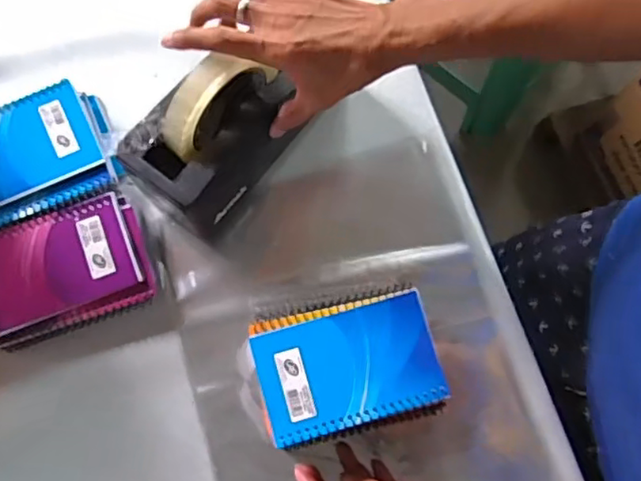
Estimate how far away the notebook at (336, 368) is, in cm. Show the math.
Edges: (259, 388), (434, 344)
Real span ≈ 13.2 cm
Span in the image = √((434 − 259)² + (388 − 344)²) = 180 px
Focal length ≈ 620 px
Depth = focal length × real span / span in the image = 620 × 13.2 / 180 = 45.5 cm
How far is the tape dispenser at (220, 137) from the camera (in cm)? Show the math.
Edges: (270, 68), (163, 210)
Real span ≈ 14.0 cm
Span in the image = √((270 − 163)² + (210 − 68)²) = 178 px
Depth = focal length × real span / span in the image = 620 × 14.0 / 178 = 48.8 cm
